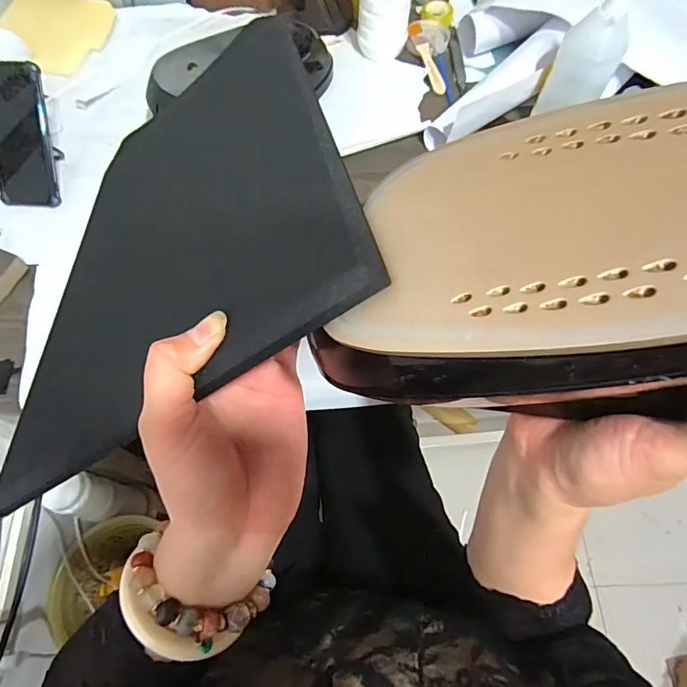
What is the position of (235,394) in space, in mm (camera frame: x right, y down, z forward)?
(-57, 27, 235)

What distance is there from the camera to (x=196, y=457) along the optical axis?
0.185 meters

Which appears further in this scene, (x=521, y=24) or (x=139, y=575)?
(x=521, y=24)

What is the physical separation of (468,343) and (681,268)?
5.6 centimetres

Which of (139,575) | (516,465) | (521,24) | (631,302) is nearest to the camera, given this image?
(631,302)

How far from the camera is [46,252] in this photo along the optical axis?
0.587 m

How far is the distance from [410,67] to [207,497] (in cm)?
76.0

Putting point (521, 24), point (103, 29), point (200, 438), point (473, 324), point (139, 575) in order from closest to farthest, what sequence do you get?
point (473, 324) → point (200, 438) → point (139, 575) → point (521, 24) → point (103, 29)

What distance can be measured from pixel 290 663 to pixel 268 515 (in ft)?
0.431

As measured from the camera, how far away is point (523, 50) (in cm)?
67.1

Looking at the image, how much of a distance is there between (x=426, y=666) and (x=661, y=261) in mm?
259

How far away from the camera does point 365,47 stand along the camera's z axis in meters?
0.726

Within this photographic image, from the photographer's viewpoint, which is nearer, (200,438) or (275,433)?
(200,438)

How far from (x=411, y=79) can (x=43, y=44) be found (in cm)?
58.8

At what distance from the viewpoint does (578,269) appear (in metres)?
0.136

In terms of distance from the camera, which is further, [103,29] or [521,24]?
[103,29]

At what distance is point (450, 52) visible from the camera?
0.762 metres

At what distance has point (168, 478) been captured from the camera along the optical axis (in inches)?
7.41

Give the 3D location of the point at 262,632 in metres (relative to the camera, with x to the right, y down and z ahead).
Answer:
(-0.057, 0.202, 0.306)

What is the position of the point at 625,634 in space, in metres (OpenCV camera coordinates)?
(0.631, 0.656, 1.010)

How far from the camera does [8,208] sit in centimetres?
61.3

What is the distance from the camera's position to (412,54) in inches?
29.44

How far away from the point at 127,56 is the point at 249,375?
0.755 metres
